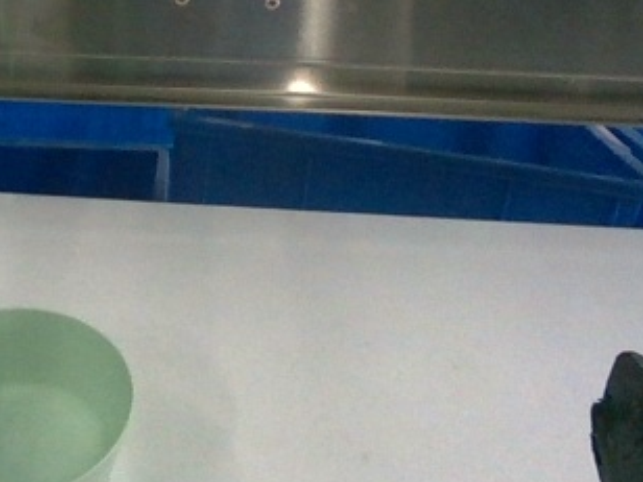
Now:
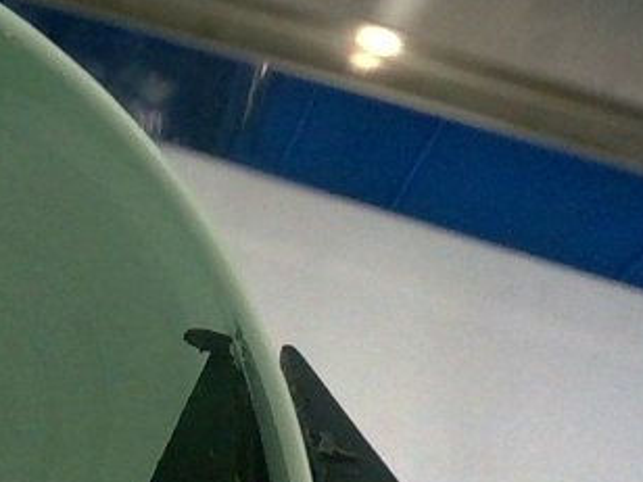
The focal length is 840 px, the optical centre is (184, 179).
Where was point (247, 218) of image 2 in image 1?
[151, 227]
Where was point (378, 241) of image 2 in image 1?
[248, 223]
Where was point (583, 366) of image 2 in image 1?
[406, 262]
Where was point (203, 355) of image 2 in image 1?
on the gripper
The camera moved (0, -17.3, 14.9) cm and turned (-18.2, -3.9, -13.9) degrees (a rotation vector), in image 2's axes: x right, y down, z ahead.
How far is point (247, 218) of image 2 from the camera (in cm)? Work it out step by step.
In image 1: (151, 227)
Lens distortion: small
With the camera's turn undone = (151, 227) rotated by (18.2, 3.9, 13.9) degrees = (230, -45)
Disparity in y = -45 - 218 = -263 px
Pixels from centre = -45 - 179 = -224 px
Depth = (focal length * move down - pixels from centre * move ahead) / disparity = (840 * (-17.3) - (-224) * 14.9) / (-263) = (-14532 - (-3337.6)) / (-263) = -11194.4 / (-263) = 42.6 cm
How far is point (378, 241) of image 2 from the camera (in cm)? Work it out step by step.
In image 1: (248, 223)
Lens distortion: small
With the camera's turn undone = (248, 223) rotated by (18.2, 3.9, 13.9) degrees = (329, -25)
Disparity in y = -25 - 241 = -266 px
Pixels from centre = -25 - 179 = -204 px
Depth = (focal length * move down - pixels from centre * move ahead) / disparity = (840 * (-17.3) - (-204) * 14.9) / (-266) = (-14532 - (-3039.6)) / (-266) = -11492.4 / (-266) = 43.2 cm
